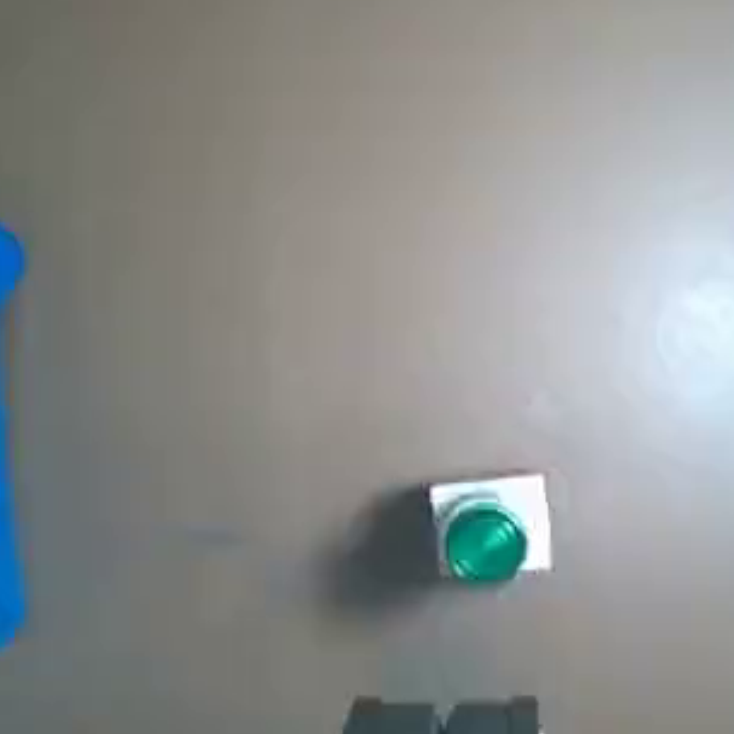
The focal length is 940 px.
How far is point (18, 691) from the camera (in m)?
0.359
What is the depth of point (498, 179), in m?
0.333
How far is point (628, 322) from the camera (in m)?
0.337
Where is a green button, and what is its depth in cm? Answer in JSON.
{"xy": [484, 539], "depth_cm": 26.8}
